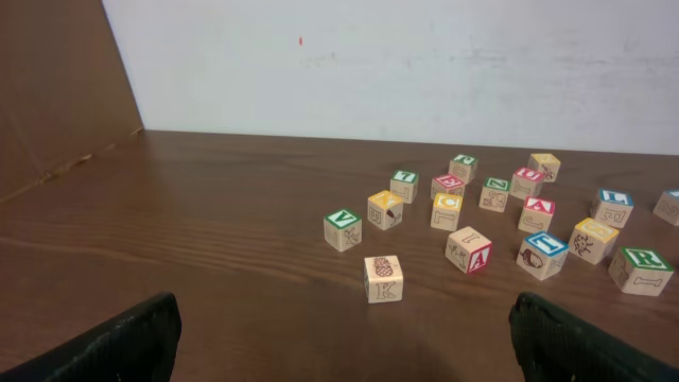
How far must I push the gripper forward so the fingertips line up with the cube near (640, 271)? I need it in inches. Approx. 6.5 inches
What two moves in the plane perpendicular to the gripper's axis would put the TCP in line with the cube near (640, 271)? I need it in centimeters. Right 25.9 centimeters, down 12.0 centimeters
